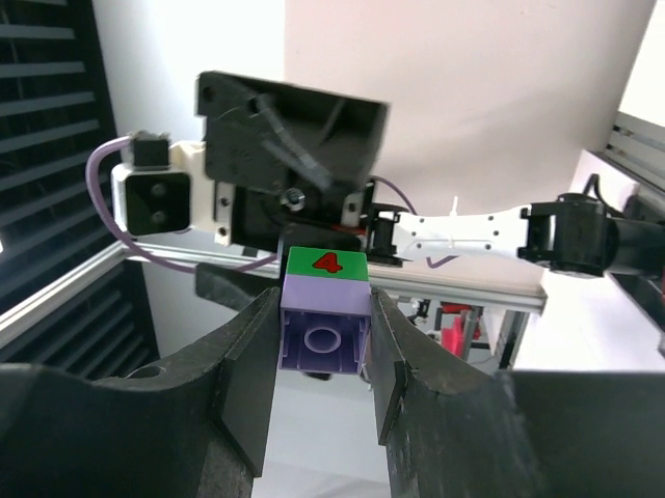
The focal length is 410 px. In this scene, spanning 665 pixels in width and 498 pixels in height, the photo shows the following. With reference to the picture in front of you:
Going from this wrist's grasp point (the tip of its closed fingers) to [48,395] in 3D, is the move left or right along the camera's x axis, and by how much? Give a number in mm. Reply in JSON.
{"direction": "left", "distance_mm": 19}

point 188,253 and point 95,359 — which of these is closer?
point 188,253

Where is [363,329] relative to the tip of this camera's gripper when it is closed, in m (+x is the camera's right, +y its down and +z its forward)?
(0.013, 0.010, -0.008)

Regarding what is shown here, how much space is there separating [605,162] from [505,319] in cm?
51.2

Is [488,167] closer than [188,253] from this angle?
Yes

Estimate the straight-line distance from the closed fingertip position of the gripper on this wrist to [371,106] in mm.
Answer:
105

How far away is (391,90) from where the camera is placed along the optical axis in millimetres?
698

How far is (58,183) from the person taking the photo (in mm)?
2877

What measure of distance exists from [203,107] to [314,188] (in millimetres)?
75

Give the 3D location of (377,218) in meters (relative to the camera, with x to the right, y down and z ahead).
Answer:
(0.053, -0.041, 0.608)

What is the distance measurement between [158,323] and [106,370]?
1.849ft

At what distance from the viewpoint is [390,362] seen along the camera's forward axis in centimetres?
8.1

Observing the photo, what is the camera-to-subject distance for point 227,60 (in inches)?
95.88

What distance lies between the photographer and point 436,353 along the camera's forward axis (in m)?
0.086

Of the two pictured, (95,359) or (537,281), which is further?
(95,359)

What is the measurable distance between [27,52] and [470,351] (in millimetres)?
3056

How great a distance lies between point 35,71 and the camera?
252.9 cm

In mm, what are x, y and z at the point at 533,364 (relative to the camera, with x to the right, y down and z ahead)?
(384, 238, 811)

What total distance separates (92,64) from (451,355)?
3457 millimetres

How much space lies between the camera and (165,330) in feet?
12.372

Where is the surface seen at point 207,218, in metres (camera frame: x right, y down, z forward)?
(-0.088, -0.018, 0.266)

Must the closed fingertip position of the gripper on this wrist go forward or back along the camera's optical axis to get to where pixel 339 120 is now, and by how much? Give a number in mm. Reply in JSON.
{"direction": "forward", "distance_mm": 50}

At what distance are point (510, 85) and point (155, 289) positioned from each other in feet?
11.546

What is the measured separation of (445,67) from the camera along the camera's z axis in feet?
2.205

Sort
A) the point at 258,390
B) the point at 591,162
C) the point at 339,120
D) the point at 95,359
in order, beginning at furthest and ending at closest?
the point at 95,359 > the point at 591,162 > the point at 339,120 > the point at 258,390

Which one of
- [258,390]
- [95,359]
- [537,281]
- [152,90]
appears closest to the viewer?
[258,390]

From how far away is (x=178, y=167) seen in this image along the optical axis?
260 millimetres
